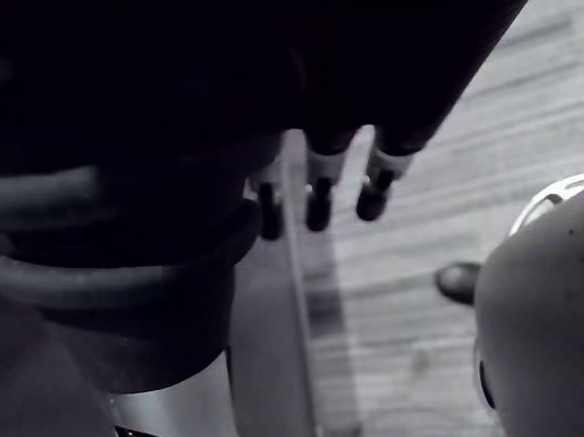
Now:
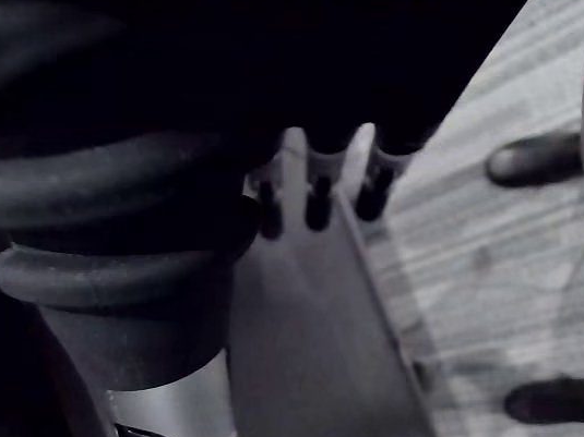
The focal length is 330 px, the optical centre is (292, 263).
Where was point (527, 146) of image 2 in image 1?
[474, 270]
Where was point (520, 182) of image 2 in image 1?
[463, 299]
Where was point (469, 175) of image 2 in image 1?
[422, 282]
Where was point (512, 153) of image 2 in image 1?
[460, 271]
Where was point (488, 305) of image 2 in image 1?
[418, 408]
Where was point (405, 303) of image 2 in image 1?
[343, 387]
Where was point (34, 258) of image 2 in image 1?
on the gripper
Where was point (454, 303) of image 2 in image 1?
[388, 398]
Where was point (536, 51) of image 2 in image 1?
[493, 195]
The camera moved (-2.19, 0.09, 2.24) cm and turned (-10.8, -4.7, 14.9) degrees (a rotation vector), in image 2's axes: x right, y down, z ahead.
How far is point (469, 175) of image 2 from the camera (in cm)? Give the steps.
In image 1: (422, 282)
Lens distortion: small
Without the rotation = (422, 282) rotated by (10.8, 4.7, -14.9) degrees = (449, 180)
Disparity in x = 449 - 469 = -20 px
Pixels from centre = 449 - 292 = 157 px
Depth = (focal length * move right - pixels from centre * move ahead) / disparity = (330 * (-2.19) - 157 * 2.24) / (-20) = (-722.7 - 351.68) / (-20) = -1074.38 / (-20) = 53.7 cm
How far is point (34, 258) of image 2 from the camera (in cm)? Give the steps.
In image 1: it moves with the camera, so can't triangulate
Depth ≈ 5.4 cm
